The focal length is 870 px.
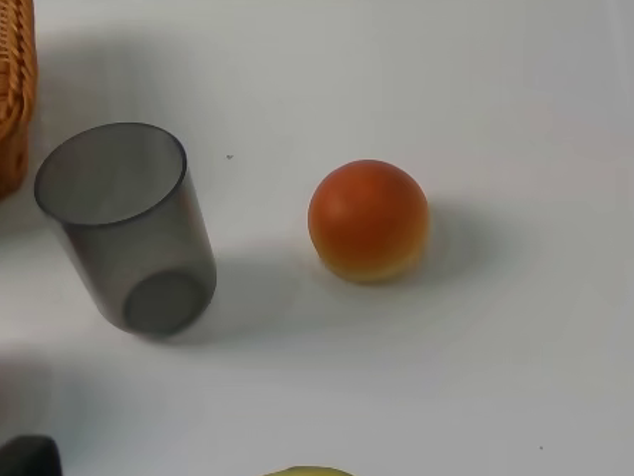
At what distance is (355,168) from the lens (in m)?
0.449

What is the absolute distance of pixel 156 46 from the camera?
0.618m

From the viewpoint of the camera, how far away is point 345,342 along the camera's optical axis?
1.435 feet

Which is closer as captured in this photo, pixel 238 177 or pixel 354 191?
pixel 354 191

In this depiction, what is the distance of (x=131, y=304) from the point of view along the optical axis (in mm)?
424

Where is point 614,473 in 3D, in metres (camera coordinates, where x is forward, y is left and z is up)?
(0.380, -0.132, -0.105)

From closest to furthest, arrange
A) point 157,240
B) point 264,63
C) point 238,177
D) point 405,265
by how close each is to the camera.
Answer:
point 157,240, point 405,265, point 238,177, point 264,63

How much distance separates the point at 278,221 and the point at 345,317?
0.079 meters

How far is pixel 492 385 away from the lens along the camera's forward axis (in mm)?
414

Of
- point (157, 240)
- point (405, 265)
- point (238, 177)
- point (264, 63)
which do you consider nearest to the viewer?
point (157, 240)

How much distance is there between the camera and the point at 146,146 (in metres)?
0.412

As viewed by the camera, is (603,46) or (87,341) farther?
(603,46)

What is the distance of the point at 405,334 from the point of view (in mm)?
438

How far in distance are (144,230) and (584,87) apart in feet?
1.020

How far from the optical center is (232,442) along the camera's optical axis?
407 mm

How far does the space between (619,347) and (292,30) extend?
325 millimetres

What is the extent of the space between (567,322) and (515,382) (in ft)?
0.150

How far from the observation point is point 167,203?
0.385 meters

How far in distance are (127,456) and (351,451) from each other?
4.05 inches

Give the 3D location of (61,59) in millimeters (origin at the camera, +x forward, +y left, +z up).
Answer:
(617, 175, 124)

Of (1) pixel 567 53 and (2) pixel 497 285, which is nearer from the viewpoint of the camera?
(2) pixel 497 285

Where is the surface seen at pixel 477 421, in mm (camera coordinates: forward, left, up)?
(402, -75, -86)

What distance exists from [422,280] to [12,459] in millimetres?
360
